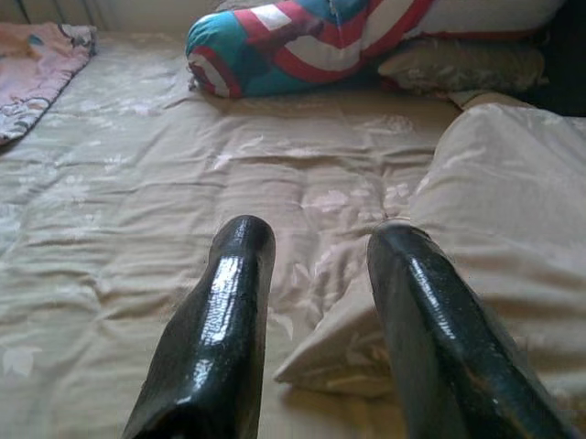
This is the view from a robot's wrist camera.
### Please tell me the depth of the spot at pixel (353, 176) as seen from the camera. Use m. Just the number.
0.686

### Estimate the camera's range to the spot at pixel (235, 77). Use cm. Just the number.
86.0

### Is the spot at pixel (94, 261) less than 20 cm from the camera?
nope

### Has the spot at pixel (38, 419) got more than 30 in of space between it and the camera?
nope

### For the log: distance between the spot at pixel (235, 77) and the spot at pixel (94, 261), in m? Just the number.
0.552

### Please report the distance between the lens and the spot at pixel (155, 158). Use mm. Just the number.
697

